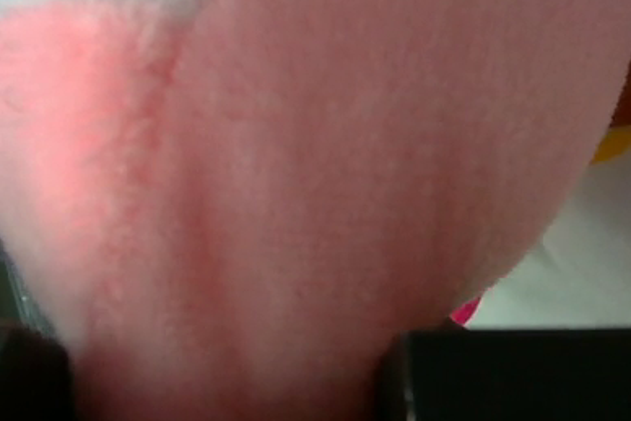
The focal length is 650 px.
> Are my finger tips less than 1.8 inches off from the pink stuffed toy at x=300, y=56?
nope
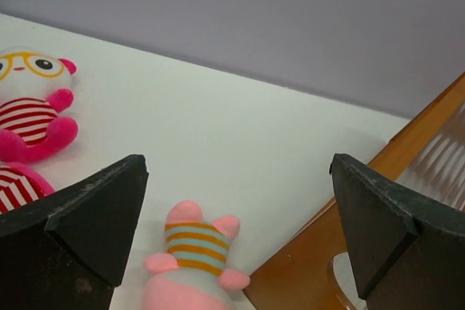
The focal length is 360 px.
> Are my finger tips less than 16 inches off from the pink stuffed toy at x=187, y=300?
yep
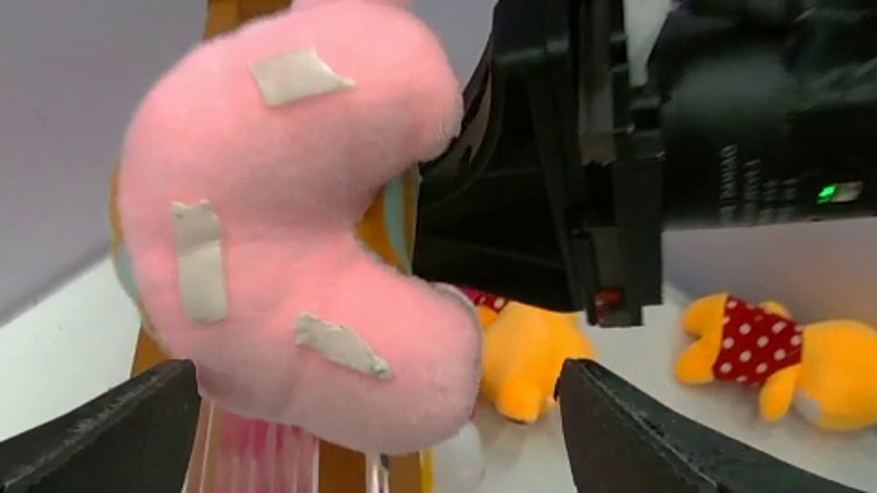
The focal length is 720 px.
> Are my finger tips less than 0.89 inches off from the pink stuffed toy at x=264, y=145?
nope
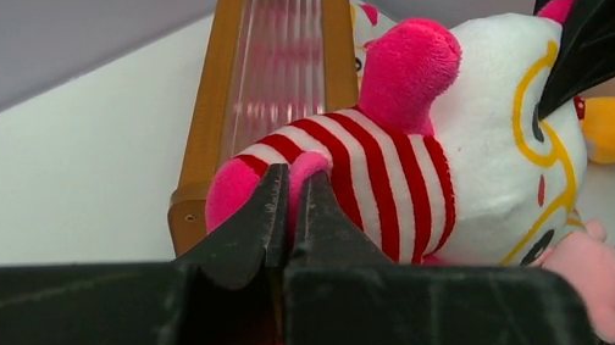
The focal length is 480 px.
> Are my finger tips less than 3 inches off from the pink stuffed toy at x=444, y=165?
yep
